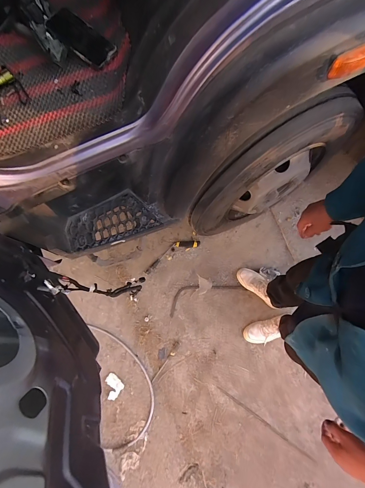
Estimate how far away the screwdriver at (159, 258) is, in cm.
147.3
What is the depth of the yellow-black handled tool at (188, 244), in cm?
148.9
